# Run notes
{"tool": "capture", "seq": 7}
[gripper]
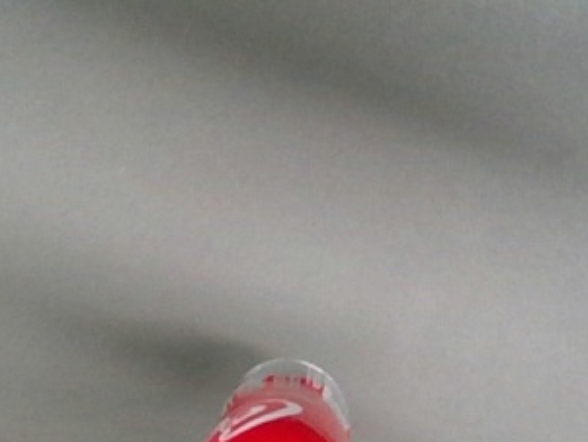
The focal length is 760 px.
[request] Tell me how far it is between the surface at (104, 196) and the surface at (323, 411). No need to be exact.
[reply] approx. 28 centimetres
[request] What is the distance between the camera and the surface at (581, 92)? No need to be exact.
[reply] approx. 45 centimetres
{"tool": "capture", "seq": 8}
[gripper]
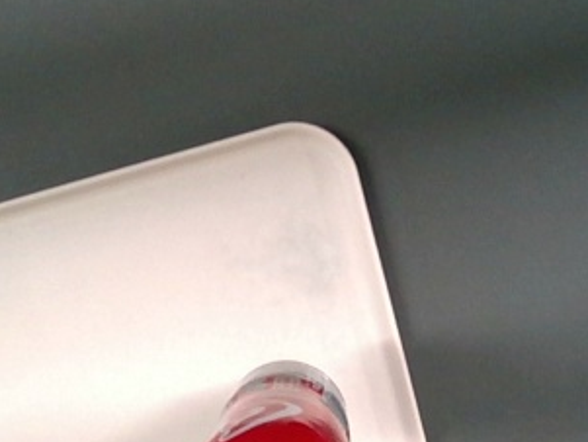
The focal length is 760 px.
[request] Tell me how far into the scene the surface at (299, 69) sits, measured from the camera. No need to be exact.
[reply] approx. 41 centimetres
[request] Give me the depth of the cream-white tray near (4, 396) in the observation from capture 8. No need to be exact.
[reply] approx. 42 centimetres
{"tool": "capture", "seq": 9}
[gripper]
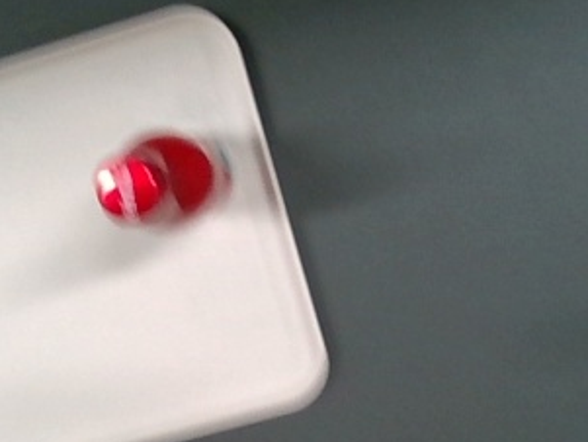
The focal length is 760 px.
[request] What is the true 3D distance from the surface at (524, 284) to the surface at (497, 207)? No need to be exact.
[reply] approx. 5 centimetres
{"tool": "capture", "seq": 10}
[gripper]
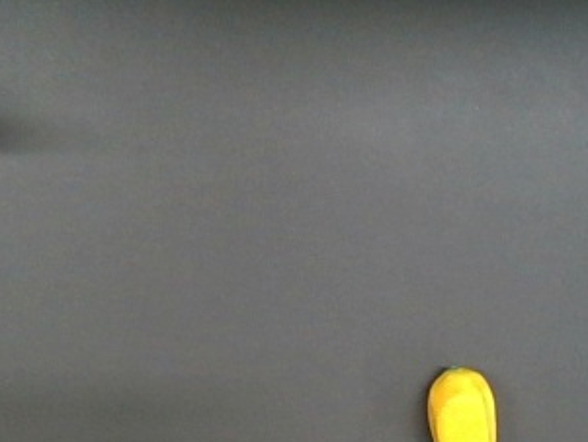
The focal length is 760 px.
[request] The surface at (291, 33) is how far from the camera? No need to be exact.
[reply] approx. 59 centimetres
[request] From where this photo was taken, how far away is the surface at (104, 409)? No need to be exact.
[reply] approx. 61 centimetres
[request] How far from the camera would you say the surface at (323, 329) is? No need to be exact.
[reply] approx. 60 centimetres
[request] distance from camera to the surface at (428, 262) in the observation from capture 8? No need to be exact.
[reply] approx. 40 centimetres
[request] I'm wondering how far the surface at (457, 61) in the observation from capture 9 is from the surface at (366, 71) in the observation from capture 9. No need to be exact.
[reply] approx. 6 centimetres
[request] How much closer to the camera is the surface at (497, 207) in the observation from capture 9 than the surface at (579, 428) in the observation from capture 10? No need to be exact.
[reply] 11 centimetres
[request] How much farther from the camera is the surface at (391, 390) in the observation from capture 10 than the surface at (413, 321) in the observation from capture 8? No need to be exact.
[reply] 20 centimetres
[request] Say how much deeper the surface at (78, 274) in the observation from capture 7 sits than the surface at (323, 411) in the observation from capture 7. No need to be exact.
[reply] approx. 24 centimetres
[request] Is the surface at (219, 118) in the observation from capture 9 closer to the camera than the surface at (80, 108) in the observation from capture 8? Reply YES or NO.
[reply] NO
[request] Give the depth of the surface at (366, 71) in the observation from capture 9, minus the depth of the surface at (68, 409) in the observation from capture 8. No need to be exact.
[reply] 7 centimetres
